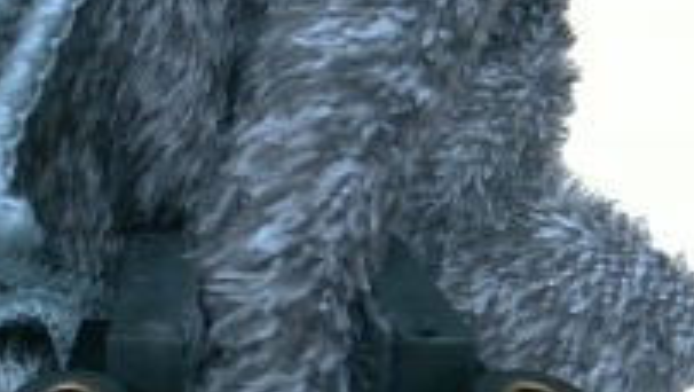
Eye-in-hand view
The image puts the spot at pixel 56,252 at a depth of 8.3 centimetres.
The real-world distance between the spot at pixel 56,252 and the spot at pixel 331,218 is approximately 3.2 centimetres.
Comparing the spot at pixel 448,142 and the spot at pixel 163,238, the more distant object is the spot at pixel 448,142.
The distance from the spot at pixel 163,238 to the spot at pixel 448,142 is 4.6 centimetres.
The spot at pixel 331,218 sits 8.3 centimetres from the camera.
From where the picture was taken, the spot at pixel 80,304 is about 8.4 centimetres away.
